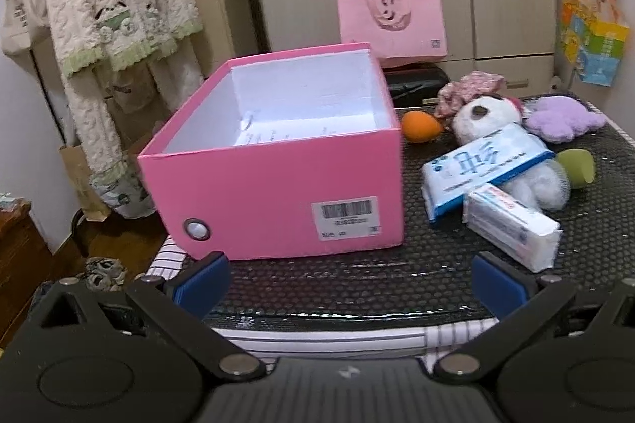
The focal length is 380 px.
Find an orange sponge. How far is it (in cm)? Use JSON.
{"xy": [420, 127], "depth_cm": 44.1}
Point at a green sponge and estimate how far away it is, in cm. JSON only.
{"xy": [576, 167], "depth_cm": 31.8}
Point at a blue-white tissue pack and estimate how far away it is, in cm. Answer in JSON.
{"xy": [483, 164], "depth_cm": 33.4}
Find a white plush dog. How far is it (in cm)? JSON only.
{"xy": [486, 114], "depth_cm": 38.1}
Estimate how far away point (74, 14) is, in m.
0.706
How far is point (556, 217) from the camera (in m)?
0.312
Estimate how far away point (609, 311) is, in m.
0.068
